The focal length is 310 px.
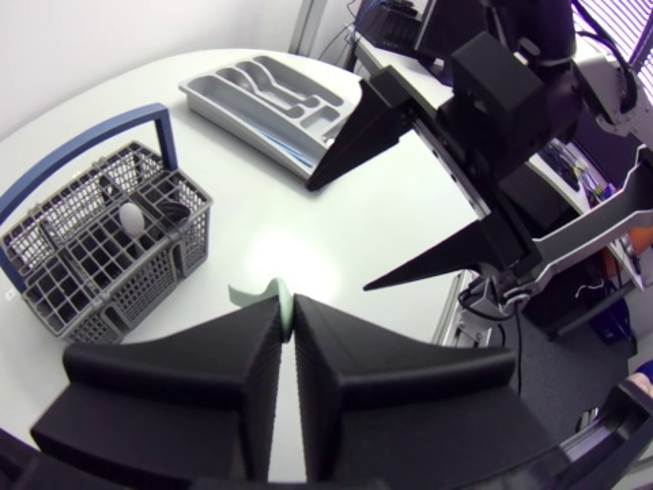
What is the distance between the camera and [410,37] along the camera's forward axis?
112.9cm

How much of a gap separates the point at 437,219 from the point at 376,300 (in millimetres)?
249

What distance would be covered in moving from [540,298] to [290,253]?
5.777 feet

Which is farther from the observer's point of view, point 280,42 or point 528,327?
point 528,327

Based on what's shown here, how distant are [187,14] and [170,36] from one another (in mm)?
81

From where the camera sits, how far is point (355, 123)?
0.606 ft

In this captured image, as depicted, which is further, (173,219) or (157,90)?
(157,90)

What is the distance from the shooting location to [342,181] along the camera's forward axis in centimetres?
56.9

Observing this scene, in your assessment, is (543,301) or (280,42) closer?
(280,42)

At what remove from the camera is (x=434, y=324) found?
0.46 meters

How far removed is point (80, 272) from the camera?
0.728ft

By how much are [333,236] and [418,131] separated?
1.016ft

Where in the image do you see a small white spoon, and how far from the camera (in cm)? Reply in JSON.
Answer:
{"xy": [132, 215], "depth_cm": 24.1}

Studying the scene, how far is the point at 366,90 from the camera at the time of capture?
18.0cm

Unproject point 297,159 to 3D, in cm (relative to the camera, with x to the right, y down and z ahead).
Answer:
(-4.8, -14.3, 50.5)

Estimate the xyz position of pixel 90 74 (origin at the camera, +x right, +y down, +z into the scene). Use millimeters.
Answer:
(-551, -402, 487)

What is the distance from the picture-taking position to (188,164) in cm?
47.5

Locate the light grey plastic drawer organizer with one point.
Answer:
(255, 89)

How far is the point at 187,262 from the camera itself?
34.3 centimetres
